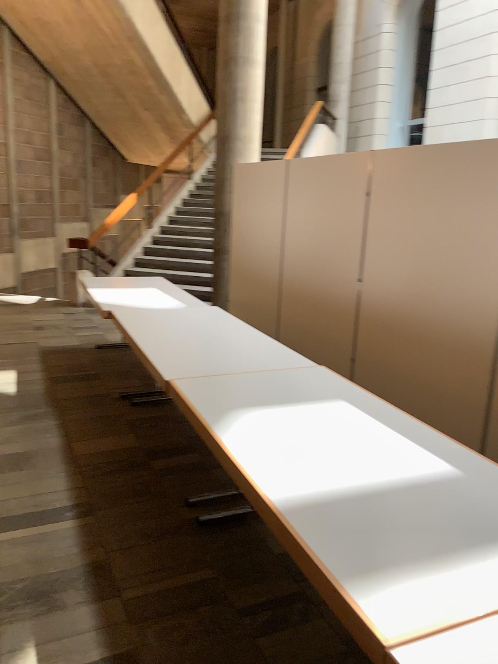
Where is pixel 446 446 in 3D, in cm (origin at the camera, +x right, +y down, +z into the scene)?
(71, 44, 198)

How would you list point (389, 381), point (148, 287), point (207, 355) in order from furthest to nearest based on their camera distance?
point (148, 287)
point (389, 381)
point (207, 355)

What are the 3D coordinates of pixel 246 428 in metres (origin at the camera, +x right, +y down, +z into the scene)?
(-0.01, 0.39, 2.09)

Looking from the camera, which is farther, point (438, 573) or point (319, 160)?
point (319, 160)

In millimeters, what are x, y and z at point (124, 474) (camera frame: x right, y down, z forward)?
(-707, 858, 3158)

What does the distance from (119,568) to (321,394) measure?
3.79 feet

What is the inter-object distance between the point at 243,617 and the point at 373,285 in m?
2.38

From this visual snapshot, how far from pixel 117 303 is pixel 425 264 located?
2.27m

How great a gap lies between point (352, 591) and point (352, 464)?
2.02 ft

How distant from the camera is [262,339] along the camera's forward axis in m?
3.46

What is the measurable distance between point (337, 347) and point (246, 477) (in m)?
2.69

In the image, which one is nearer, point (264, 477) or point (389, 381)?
point (264, 477)

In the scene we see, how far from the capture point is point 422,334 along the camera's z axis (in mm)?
3422

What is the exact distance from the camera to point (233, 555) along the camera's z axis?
249cm

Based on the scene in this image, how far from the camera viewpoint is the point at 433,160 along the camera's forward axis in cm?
326

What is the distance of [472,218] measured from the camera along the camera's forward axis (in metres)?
3.00

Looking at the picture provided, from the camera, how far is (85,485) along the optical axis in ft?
9.94

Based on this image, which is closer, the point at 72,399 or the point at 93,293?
the point at 72,399

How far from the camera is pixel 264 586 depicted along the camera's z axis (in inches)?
90.7

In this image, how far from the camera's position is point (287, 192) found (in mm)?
4883

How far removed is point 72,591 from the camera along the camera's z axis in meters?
2.23

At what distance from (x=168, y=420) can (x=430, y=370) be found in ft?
5.98

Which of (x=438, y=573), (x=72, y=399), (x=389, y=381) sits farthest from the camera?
(x=72, y=399)
